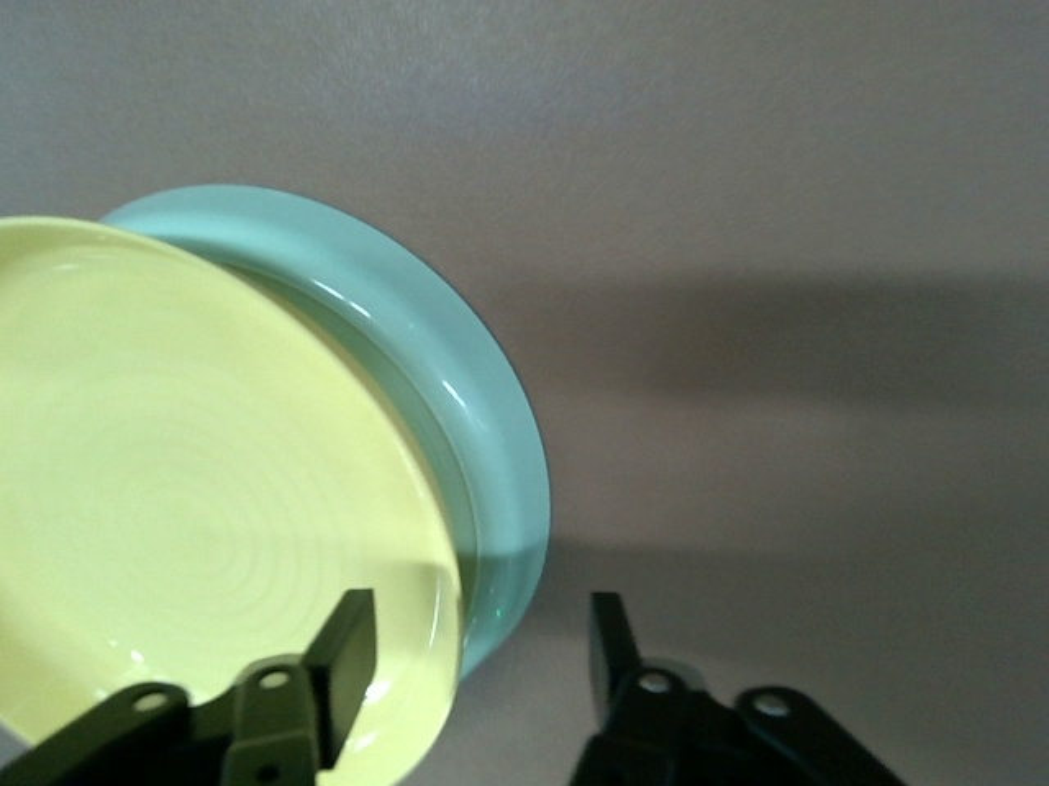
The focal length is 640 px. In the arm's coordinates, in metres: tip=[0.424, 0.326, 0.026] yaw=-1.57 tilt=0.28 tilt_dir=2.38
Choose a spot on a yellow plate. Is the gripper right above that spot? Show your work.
Yellow plate: pixel (208, 475)
Spot straight below the gripper: (506, 574)
Offset right in the picture ~ -0.090 m
Offset up in the picture ~ 0.027 m
Picture right, in the arm's axes = (cos(yaw), sin(yaw)) = (cos(-1.57), sin(-1.57)) = (0.001, -1.000)
Picture up, in the arm's axes = (-sin(yaw), cos(yaw)) = (1.000, 0.001)
Move = offset right * picture right + offset up * picture up = -0.090 * (0.001, -1.000) + 0.027 * (1.000, 0.001) = (0.027, 0.090) m
New position = tip + move = (0.424, 0.326) + (0.027, 0.090) = (0.451, 0.416) m
Length of the move = sqrt(0.027**2 + 0.090**2) = 0.094 m
Lined up (within 0.02 m)? 0.094 >= 0.02, so no
